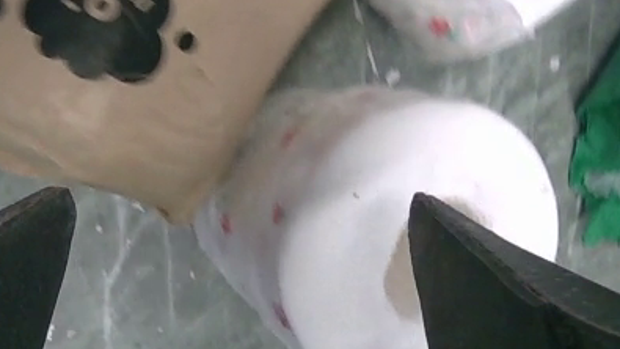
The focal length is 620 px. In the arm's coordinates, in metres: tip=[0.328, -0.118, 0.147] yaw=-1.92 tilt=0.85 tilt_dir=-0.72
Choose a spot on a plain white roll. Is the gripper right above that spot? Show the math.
Plain white roll: pixel (305, 224)
Spot straight below the gripper: (211, 180)
Offset right in the image ~ 0.022 m
Offset up in the image ~ -0.012 m
Image right, in the arm's axes = (cos(yaw), sin(yaw)) = (cos(-1.92), sin(-1.92)) = (-0.342, -0.940)
Image up, in the arm's axes = (-sin(yaw), cos(yaw)) = (0.940, -0.342)
Move = offset right * image right + offset up * image up = 0.022 * (-0.342, -0.940) + (-0.012) * (0.940, -0.342) = (-0.019, -0.017) m
New position = tip + move = (0.328, -0.118) + (-0.019, -0.017) = (0.309, -0.135) m
Distance to move = sqrt((-0.019)**2 + (-0.017)**2) = 0.025 m
Lined up (within 0.02 m)? 0.025 >= 0.02, so no
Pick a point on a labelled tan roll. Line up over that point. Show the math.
Labelled tan roll: pixel (116, 38)
Spot straight below the gripper: (211, 180)
Offset right in the image ~ -0.030 m
Offset up in the image ~ 0.042 m
Image right, in the arm's axes = (cos(yaw), sin(yaw)) = (cos(-1.92), sin(-1.92)) = (-0.342, -0.940)
Image up, in the arm's axes = (-sin(yaw), cos(yaw)) = (0.940, -0.342)
Move = offset right * image right + offset up * image up = -0.030 * (-0.342, -0.940) + 0.042 * (0.940, -0.342) = (0.050, 0.014) m
New position = tip + move = (0.328, -0.118) + (0.050, 0.014) = (0.378, -0.104) m
Distance to move = sqrt(0.050**2 + 0.014**2) = 0.052 m
Lined up to begin with (within 0.02 m)? 0.052 >= 0.02, so no
